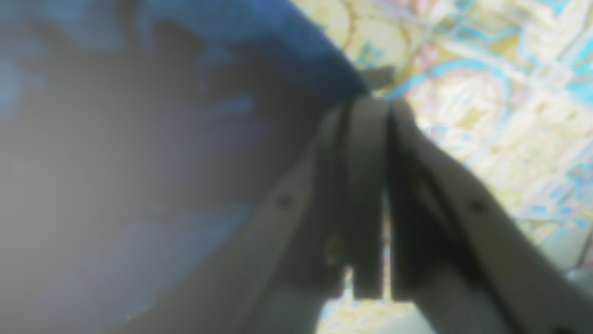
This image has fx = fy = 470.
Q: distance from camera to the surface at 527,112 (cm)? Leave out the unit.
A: 23.3
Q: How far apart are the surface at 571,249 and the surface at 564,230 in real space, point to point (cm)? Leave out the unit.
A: 5.5
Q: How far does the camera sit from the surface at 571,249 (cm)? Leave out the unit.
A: 41.2
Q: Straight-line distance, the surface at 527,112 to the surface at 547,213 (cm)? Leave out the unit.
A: 13.9
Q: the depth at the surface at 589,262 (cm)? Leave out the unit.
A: 46.5
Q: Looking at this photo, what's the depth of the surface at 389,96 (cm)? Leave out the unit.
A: 19.4
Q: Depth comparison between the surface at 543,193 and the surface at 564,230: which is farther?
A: surface at 564,230
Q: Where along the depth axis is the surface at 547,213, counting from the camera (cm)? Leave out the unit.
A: 33.4
